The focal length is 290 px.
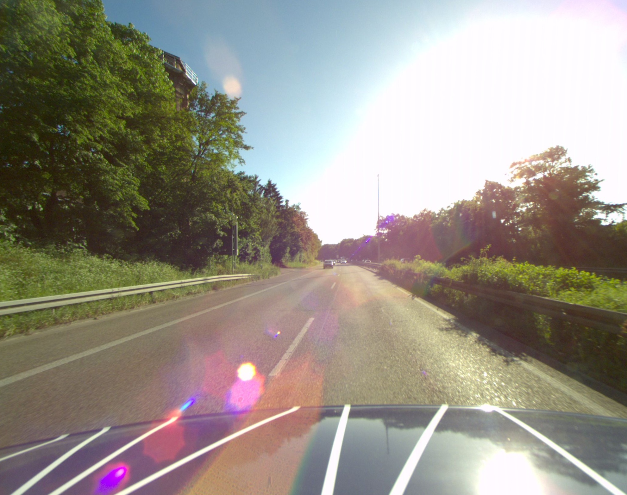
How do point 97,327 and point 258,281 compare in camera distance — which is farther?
point 258,281

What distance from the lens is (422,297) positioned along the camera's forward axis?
11.0 metres

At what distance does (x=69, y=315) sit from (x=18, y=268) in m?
4.60

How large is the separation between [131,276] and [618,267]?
100ft

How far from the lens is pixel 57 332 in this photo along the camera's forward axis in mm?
8409

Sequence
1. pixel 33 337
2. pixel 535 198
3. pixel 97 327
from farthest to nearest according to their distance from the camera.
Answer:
1. pixel 535 198
2. pixel 97 327
3. pixel 33 337

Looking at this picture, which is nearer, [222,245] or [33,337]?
[33,337]

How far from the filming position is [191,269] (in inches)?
879

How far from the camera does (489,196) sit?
1545 inches

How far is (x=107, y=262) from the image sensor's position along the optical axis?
16532 millimetres

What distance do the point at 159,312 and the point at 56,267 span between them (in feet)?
15.3

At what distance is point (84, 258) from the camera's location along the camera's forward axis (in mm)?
15834

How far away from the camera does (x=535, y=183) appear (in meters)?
32.9

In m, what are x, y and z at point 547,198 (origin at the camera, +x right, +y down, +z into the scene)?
(23.12, -4.89, 25.98)

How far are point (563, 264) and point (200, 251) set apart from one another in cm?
3215

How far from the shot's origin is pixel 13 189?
1247cm

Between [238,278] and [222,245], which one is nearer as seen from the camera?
[238,278]

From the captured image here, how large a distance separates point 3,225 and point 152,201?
25.5 ft

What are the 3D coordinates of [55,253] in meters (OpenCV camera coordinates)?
(-10.83, 0.32, 13.77)

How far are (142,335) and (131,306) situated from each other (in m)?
4.35

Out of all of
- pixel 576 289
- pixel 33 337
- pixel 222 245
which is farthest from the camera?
pixel 222 245

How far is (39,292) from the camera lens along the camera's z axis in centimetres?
1057

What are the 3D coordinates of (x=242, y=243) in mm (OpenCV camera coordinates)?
(-6809, -325, 30153)
